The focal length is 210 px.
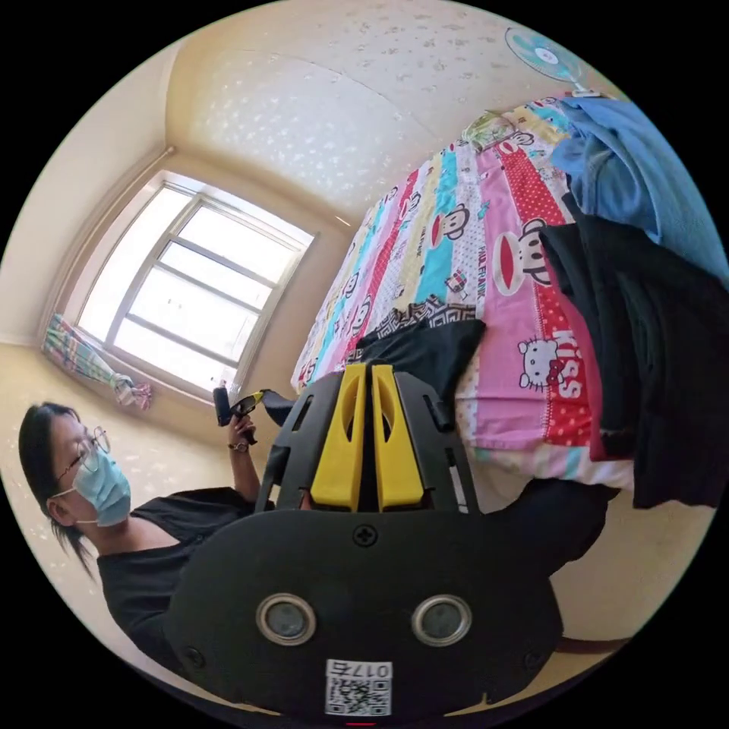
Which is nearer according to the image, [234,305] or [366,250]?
[366,250]

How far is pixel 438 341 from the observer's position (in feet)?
1.34

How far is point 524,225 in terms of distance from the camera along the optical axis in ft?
1.07

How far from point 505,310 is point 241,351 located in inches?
72.69

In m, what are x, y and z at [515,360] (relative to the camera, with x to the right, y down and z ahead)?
(0.232, -0.018, 0.279)

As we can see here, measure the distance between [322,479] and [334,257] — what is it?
82.95 inches

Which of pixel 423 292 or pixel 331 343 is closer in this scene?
pixel 423 292

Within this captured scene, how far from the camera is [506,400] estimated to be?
270 mm

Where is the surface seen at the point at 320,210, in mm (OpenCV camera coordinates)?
(-439, -1589, 1728)

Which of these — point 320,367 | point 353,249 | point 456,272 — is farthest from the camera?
point 353,249

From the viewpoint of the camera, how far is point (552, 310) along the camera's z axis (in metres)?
0.25

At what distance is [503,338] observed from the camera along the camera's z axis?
12.29 inches

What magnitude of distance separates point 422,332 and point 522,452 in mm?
312

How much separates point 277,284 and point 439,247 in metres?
1.63

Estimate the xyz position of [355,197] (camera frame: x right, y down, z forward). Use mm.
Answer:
(-82, -1490, 1470)

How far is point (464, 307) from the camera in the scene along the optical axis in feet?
1.38

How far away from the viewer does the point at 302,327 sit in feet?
5.66

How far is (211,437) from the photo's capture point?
4.439ft

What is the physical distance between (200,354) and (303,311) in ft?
3.12

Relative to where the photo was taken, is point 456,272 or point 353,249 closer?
point 456,272

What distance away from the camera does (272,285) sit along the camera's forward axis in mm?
1742

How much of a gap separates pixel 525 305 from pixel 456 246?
1.096ft

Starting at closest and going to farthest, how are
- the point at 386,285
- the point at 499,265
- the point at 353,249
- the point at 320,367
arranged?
the point at 499,265 < the point at 386,285 < the point at 320,367 < the point at 353,249
